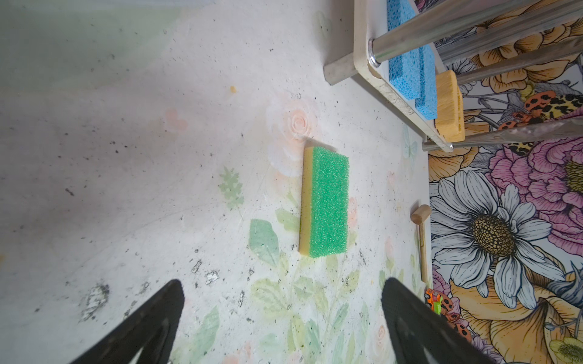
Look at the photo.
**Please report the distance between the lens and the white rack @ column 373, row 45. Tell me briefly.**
It's roughly 9.1 in from the lens.

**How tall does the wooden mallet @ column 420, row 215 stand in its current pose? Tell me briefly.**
It's 1.0 in tall.

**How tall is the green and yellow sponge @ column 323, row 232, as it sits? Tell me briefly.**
I'd say 0.8 in.

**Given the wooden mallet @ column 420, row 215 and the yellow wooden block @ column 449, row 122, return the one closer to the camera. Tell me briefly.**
Looks like the yellow wooden block.

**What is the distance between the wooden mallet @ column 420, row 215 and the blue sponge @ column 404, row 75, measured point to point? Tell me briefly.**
That's roughly 13.5 in.

